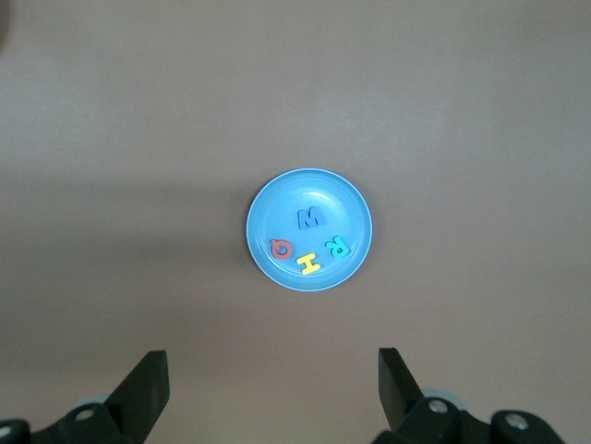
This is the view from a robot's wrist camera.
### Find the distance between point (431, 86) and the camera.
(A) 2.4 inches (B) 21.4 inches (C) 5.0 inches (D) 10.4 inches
B

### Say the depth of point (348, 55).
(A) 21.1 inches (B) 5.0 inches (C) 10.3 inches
A

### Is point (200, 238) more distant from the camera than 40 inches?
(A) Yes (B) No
B

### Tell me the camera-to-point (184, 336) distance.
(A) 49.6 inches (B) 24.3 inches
B

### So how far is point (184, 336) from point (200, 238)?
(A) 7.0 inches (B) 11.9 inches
A

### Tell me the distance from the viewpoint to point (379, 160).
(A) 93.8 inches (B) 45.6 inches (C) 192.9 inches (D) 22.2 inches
D

